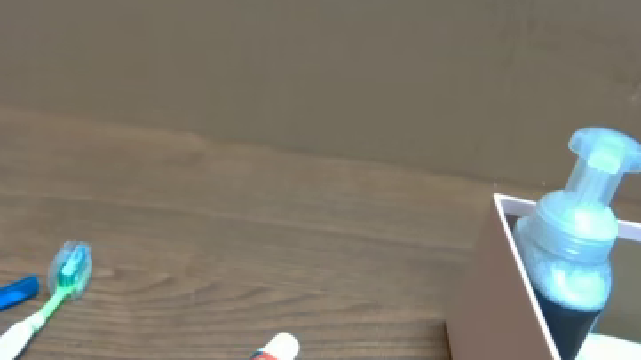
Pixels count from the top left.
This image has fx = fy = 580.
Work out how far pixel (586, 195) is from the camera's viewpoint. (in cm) 27.5
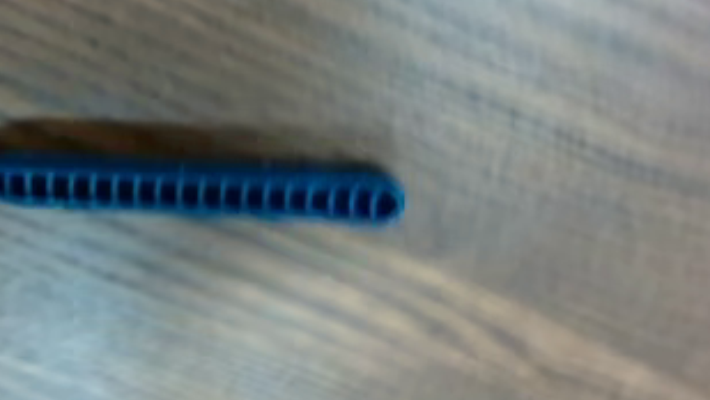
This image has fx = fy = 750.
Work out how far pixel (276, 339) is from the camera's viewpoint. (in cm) 18.1
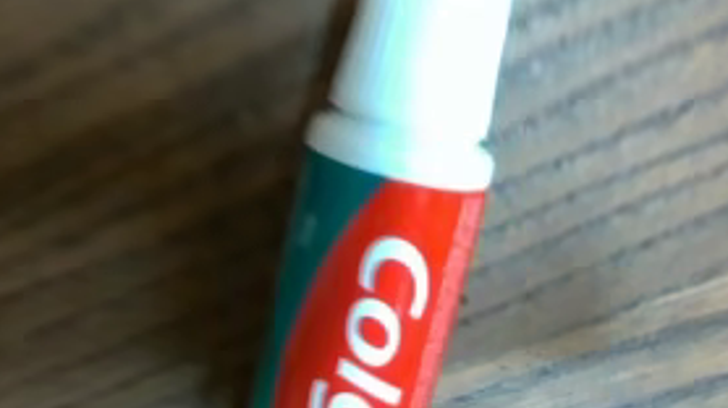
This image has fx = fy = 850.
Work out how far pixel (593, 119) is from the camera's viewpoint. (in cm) 11.4
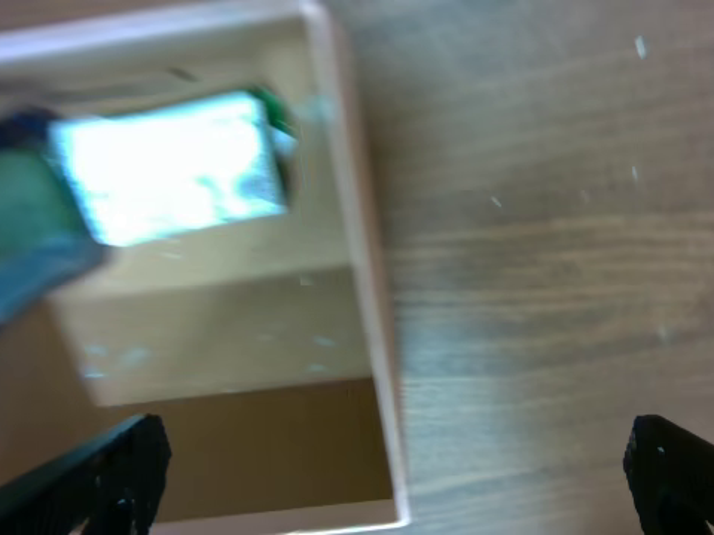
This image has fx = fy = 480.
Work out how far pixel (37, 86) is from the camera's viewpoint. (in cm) 22.9
